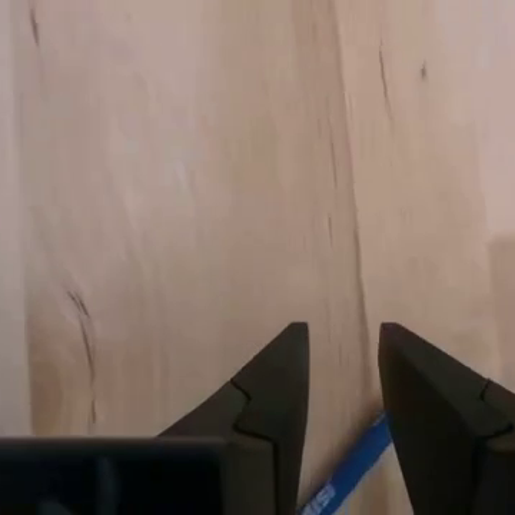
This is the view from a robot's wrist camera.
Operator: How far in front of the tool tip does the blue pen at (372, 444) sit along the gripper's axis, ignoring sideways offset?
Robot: 14 millimeters from the fingertips.
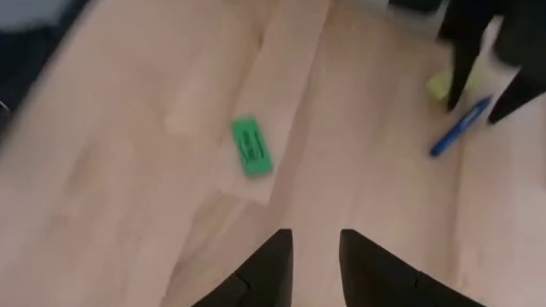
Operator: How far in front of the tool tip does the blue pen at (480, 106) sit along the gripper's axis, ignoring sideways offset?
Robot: 205 millimeters from the fingertips.
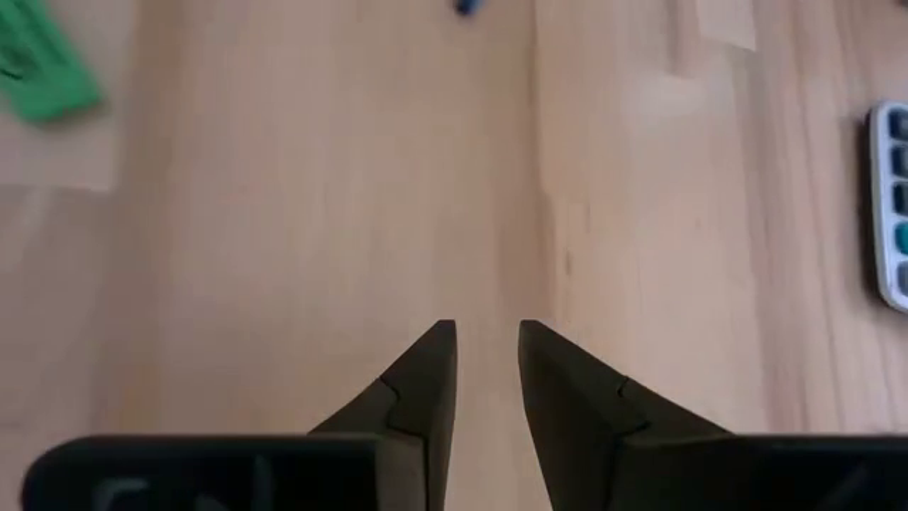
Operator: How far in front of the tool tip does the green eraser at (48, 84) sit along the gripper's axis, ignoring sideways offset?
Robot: 37 millimeters from the fingertips.
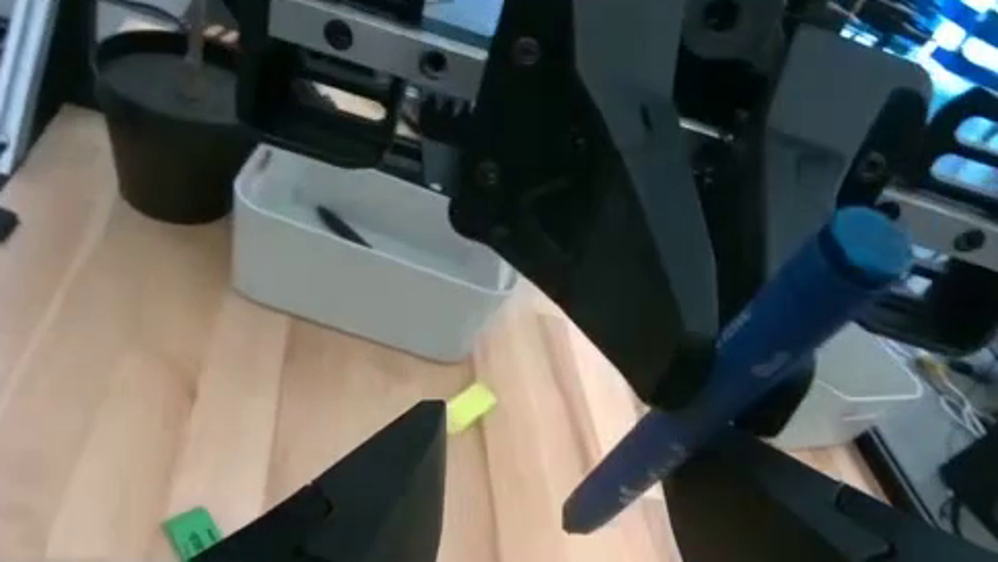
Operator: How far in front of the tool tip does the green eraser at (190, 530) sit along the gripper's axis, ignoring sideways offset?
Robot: 177 millimeters from the fingertips.
